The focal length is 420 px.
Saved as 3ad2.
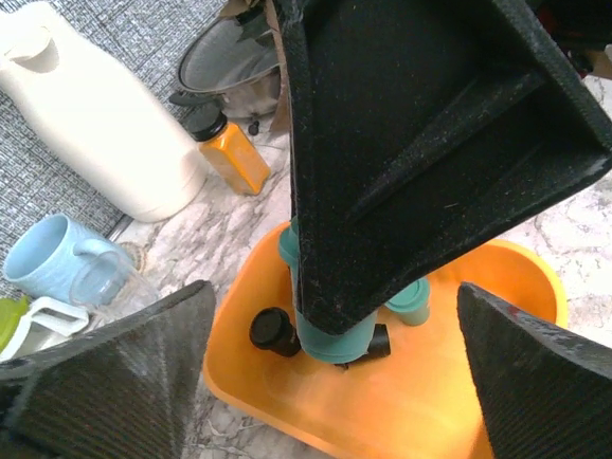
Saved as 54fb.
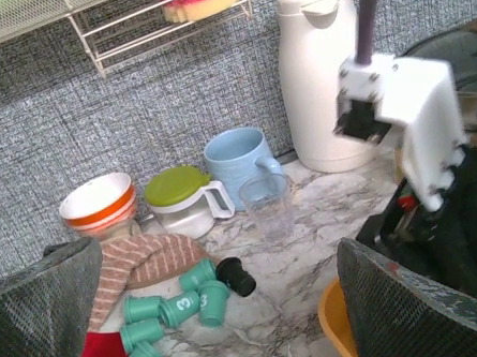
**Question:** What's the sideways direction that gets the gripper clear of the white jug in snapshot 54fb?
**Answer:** left

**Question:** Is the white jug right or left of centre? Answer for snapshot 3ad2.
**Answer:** left

